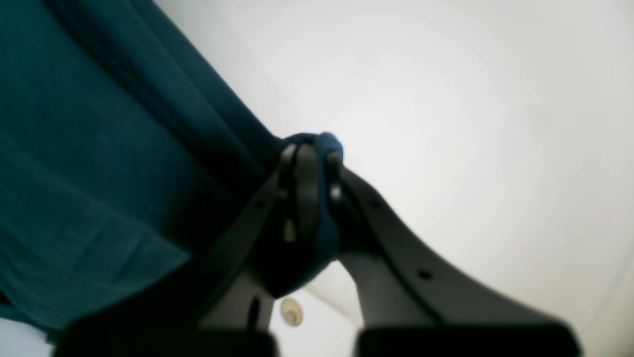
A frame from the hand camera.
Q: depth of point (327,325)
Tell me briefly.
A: Around 67.1 centimeters.
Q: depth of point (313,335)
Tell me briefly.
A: Around 66.4 centimeters.
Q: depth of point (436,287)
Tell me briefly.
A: Around 5.5 centimeters.
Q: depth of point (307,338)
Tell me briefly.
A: Around 66.2 centimeters.
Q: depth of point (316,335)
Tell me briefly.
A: Around 66.7 centimeters.
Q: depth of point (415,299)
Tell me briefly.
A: Around 5.3 centimeters.
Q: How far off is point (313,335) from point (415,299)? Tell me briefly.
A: The distance is about 70.9 centimeters.
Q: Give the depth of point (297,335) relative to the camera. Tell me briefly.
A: Estimated at 66.0 centimeters.
